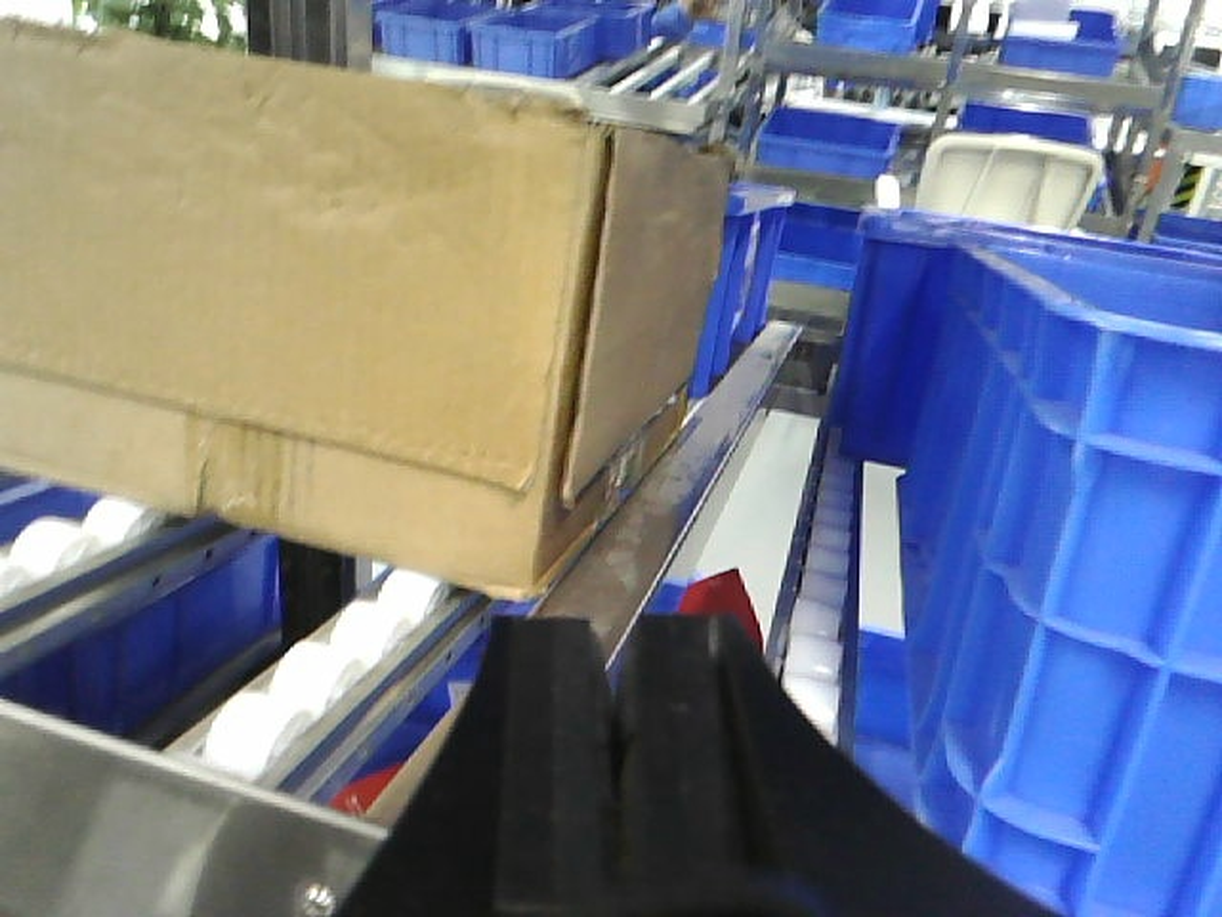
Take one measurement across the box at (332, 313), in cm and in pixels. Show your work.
Real size ≈ 19.4 cm
Edge pixels: (297, 538), (369, 77)
Apparent size = √((369 − 297)² + (538 − 77)²) = 467 px
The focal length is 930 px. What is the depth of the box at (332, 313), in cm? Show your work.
Depth = focal length × real size ÷ apparent size = 930 × 19.4 ÷ 467 = 38.6 cm
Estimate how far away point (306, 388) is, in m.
0.380
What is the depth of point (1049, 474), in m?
0.250
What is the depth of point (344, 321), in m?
0.366
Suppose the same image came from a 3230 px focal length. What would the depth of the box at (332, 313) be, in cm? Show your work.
Depth = focal length × real size ÷ apparent size = 3230 × 19.4 ÷ 467 = 134.2 cm
